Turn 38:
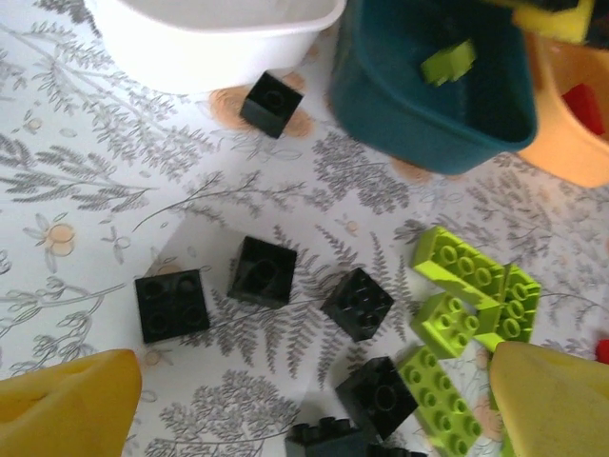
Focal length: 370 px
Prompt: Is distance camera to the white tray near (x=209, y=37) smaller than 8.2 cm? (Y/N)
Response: N.

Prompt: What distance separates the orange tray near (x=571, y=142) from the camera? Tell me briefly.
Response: It's roughly 32.5 cm from the lens.

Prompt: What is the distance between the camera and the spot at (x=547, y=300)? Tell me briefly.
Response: Approximately 31.3 cm.

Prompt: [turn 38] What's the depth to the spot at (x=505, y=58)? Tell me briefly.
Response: It's 33.9 cm away.

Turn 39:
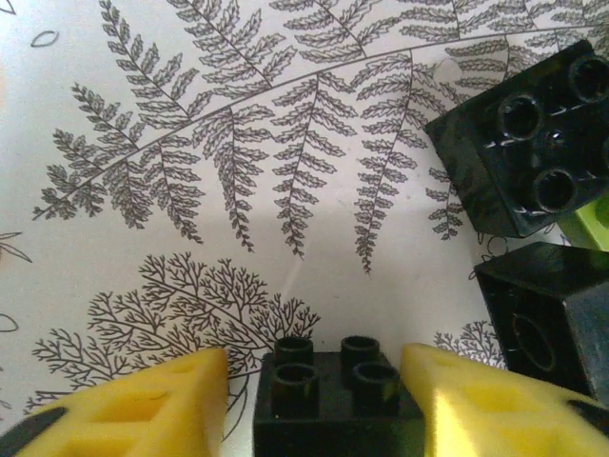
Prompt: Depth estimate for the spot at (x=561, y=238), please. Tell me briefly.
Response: Depth: 9.7 cm.

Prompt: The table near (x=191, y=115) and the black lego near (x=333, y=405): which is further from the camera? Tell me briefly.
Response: the table

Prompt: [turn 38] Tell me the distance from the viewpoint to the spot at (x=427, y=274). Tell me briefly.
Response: Close to 26.2 cm.

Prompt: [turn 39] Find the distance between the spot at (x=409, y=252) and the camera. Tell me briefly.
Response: It's roughly 9.6 cm from the lens.

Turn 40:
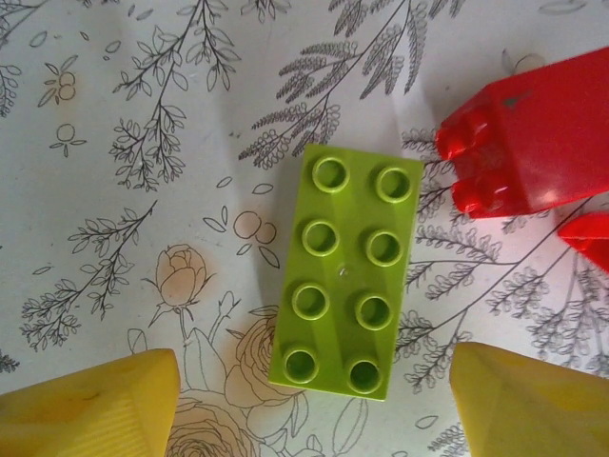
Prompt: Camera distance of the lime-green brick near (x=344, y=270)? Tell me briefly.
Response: Estimated at 9.6 cm.

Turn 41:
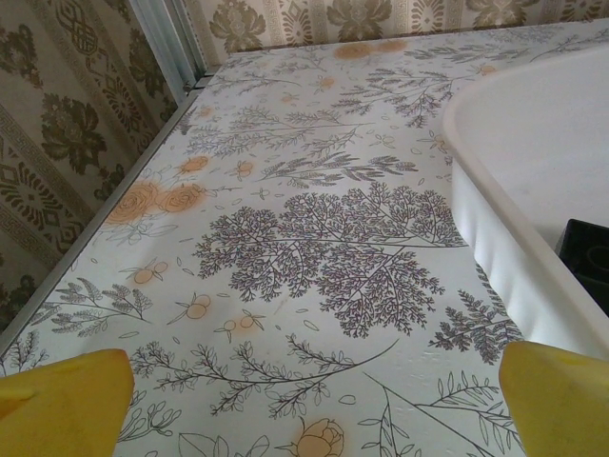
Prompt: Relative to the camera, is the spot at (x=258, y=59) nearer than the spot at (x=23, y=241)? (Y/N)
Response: N.

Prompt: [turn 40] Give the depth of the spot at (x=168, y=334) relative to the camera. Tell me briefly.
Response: Roughly 11.5 cm from the viewpoint.

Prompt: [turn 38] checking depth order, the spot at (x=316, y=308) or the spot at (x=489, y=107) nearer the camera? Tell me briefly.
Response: The spot at (x=316, y=308).

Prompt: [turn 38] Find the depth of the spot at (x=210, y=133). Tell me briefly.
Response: Depth: 24.6 cm.

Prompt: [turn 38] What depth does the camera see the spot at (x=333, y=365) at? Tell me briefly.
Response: It's 22.1 cm away.

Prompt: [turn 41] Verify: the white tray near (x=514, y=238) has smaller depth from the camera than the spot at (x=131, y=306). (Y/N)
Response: Y.

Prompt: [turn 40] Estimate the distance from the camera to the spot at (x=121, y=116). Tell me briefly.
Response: The depth is 11.5 cm.

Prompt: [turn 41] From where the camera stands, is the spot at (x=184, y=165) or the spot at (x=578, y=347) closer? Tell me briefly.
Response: The spot at (x=578, y=347), I think.

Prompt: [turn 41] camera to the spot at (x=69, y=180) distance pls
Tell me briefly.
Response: Roughly 32.6 cm.

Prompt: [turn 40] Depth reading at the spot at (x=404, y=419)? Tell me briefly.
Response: It's roughly 11.4 cm from the lens.

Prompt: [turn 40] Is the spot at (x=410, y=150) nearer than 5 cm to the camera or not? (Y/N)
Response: N.

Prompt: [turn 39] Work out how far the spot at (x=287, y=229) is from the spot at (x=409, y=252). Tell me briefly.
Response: Around 3.2 cm.

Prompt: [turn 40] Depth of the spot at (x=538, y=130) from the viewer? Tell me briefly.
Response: 8.3 cm.

